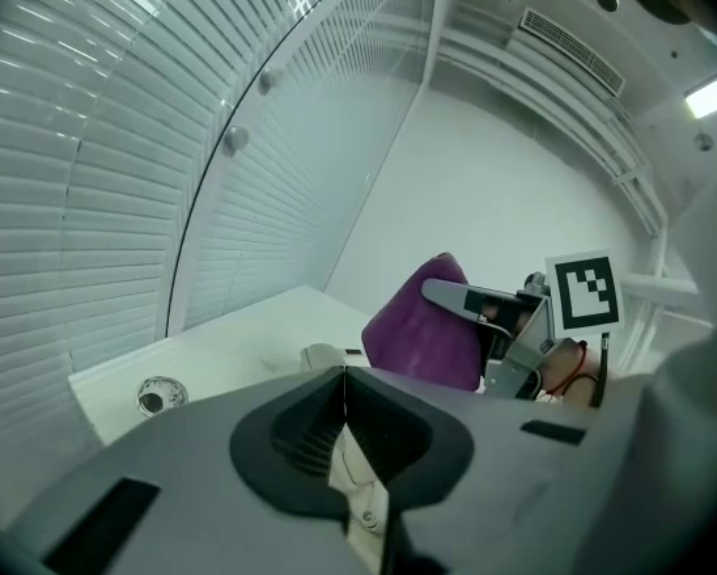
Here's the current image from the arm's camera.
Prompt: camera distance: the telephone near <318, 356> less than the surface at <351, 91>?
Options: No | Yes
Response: Yes

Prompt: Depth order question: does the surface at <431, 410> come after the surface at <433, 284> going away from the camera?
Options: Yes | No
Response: No

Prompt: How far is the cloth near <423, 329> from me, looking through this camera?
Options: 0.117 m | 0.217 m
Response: 0.217 m

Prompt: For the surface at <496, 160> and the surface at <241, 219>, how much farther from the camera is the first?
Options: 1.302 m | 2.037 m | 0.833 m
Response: 0.833 m

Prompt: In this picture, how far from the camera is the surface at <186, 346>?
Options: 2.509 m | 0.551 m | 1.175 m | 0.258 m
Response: 0.258 m

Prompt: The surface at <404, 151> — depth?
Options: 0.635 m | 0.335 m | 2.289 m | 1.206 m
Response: 1.206 m

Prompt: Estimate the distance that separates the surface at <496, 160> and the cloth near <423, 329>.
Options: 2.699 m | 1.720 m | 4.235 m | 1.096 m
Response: 1.720 m

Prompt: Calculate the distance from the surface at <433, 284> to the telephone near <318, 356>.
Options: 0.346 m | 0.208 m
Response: 0.208 m

